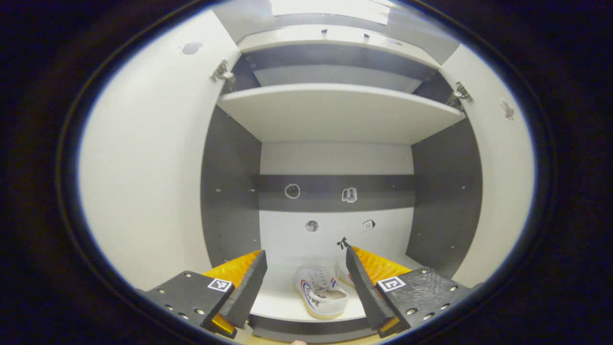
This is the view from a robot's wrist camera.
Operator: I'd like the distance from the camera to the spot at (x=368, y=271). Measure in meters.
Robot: The camera is 0.084 m from the spot at (x=368, y=271).
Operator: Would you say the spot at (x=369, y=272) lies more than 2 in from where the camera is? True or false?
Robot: True.
